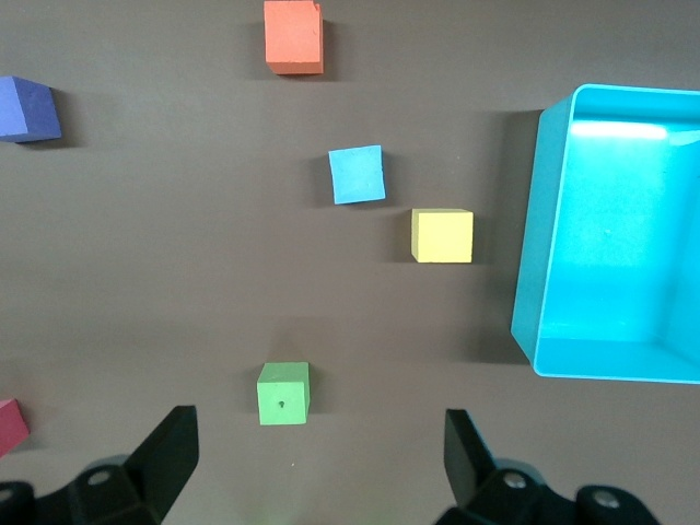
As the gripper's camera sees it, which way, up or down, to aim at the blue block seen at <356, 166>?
up

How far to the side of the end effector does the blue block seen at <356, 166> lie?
right 0.7in

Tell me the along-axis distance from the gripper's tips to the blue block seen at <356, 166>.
about 13.2in

